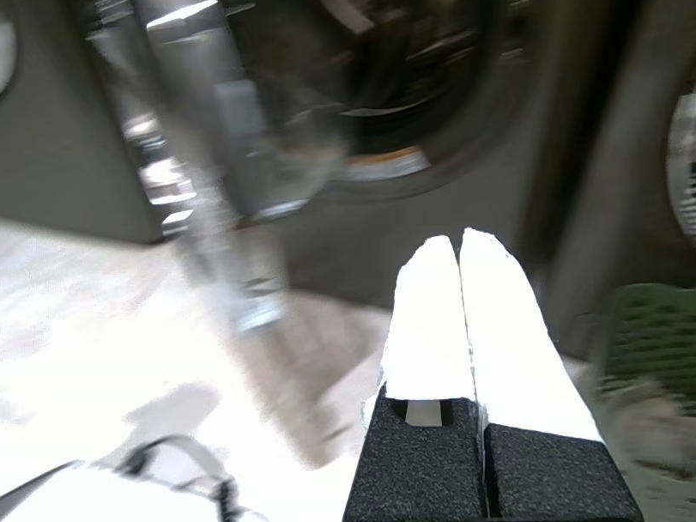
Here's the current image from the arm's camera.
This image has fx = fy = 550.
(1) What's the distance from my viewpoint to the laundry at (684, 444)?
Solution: About 0.817 m.
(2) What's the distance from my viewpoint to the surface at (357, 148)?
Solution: About 0.812 m.
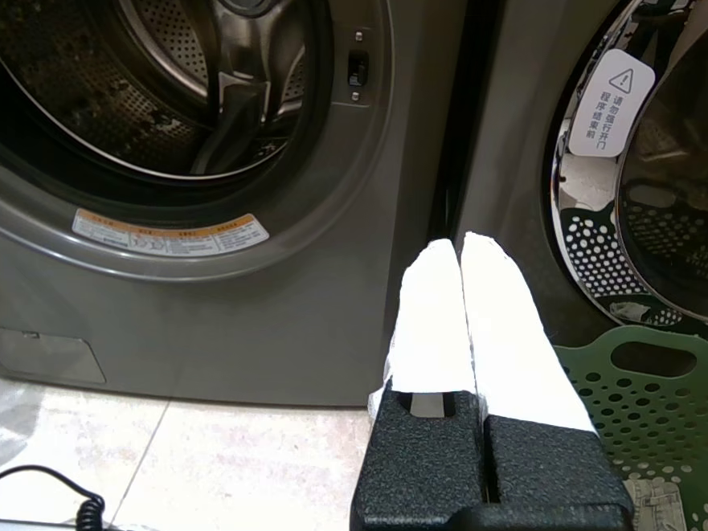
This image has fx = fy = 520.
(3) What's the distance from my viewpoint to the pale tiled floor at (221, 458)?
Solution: About 0.837 m.
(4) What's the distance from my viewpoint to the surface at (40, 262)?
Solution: About 0.713 m.
